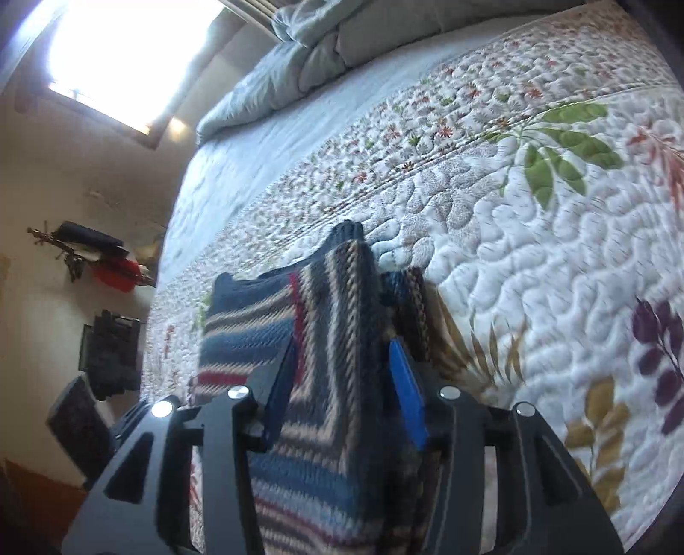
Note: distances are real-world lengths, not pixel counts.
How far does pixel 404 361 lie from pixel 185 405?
51.4 cm

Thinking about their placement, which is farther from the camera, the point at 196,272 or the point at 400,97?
the point at 196,272

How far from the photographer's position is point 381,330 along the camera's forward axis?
14.7 cm

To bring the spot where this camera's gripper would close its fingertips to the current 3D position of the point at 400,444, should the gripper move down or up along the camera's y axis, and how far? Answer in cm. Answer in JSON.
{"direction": "down", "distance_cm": 4.9}

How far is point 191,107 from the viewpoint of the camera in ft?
4.367

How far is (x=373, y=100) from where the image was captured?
31.5cm

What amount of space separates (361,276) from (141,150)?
244.9 cm

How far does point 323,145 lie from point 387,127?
127 mm

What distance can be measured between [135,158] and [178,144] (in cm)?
51.2

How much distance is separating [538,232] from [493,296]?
54 mm

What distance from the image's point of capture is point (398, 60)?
30.4 centimetres

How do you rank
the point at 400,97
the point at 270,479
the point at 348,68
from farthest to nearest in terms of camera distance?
the point at 348,68
the point at 400,97
the point at 270,479

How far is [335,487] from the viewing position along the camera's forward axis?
0.107 meters

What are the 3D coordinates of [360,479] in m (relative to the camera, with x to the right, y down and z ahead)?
(0.008, 0.096, 0.100)

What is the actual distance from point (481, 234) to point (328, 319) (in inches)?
4.77

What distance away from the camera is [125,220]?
2166 mm

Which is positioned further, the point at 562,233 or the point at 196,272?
the point at 196,272

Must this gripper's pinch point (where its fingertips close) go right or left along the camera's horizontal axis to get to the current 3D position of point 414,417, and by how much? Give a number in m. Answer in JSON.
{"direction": "right", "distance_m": 0.022}

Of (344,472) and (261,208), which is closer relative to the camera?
(344,472)

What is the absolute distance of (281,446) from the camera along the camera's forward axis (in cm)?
14.3

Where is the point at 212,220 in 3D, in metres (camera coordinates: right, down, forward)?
(-0.357, -0.163, 0.641)

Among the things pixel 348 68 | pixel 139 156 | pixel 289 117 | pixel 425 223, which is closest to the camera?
pixel 425 223

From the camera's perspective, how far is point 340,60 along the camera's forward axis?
0.384 m

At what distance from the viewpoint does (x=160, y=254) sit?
7.155 feet

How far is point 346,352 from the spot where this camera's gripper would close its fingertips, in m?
0.009

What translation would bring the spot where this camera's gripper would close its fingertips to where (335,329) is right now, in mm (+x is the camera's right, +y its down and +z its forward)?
(-6, -8, 21)

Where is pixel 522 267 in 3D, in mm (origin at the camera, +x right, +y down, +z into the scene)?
(113, -8, 138)
